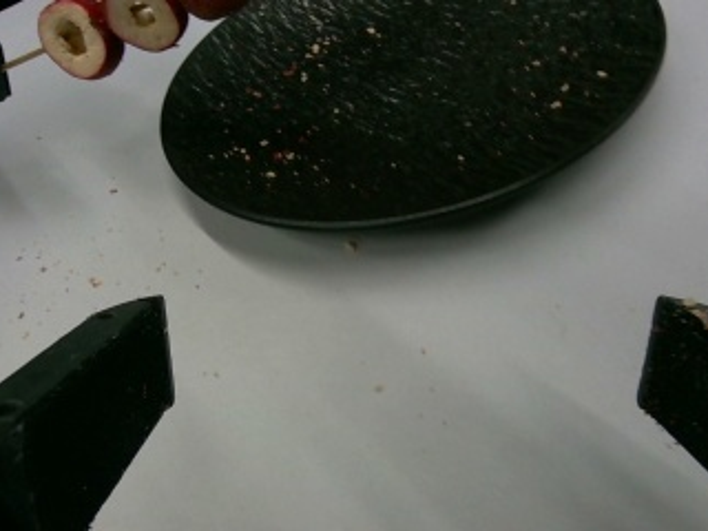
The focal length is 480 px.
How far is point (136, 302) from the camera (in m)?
0.08
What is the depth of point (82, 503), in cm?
6.4
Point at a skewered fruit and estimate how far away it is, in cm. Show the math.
Pixel: (120, 25)
Endpoints: (109, 26), (182, 26)
Size in the image = 182 - 109 = 73 px
Actual size ~ 2.9 cm
Distance from the camera = focal length * actual size / size in the image = 480 * 2.9 / 73 = 19.1 cm
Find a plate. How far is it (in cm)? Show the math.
Pixel: (412, 105)
Endpoints: (162, 115), (627, 115)
Size in the image = 627 - 162 = 465 px
Actual size ~ 18.3 cm
Distance from the camera = focal length * actual size / size in the image = 480 * 18.3 / 465 = 18.9 cm
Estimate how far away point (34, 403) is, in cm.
5.7
